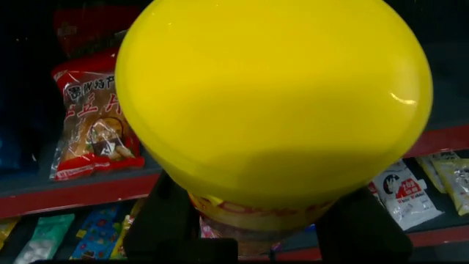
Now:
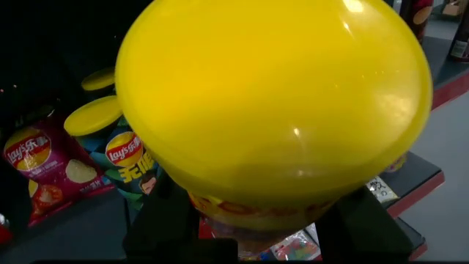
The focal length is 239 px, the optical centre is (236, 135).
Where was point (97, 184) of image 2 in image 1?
hidden
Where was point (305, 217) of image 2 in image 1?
on the gripper
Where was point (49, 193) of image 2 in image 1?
hidden
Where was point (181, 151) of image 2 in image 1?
moved
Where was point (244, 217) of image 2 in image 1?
on the gripper
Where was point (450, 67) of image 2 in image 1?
out of view
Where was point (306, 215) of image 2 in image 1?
on the gripper
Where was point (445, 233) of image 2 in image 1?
out of view
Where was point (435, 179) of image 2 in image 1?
out of view
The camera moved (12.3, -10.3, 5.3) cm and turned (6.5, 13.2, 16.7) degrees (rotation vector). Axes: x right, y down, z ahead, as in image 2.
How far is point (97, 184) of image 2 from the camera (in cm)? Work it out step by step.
Same point in image 1: hidden, so can't triangulate
Depth: about 46.0 cm
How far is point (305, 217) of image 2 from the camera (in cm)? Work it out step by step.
Same point in image 1: it moves with the camera, so can't triangulate
Depth: about 6.5 cm
